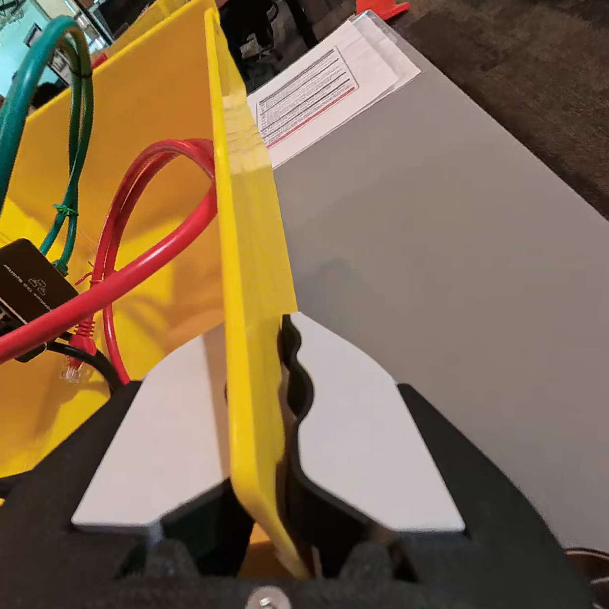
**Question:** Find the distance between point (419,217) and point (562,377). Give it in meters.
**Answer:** 0.14 meters

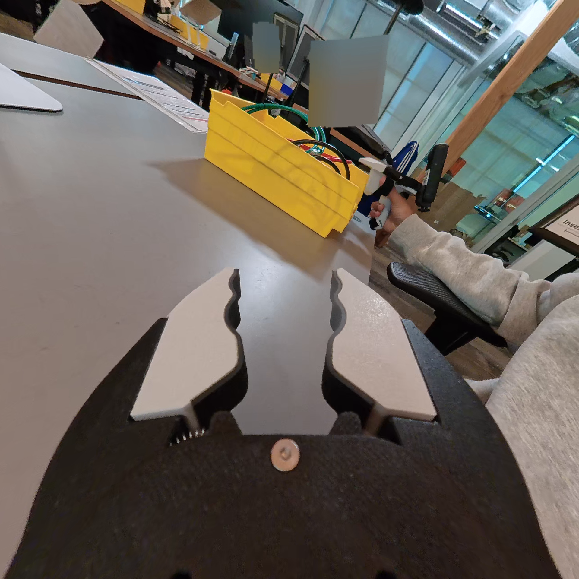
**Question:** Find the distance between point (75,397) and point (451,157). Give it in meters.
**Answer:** 3.07 meters

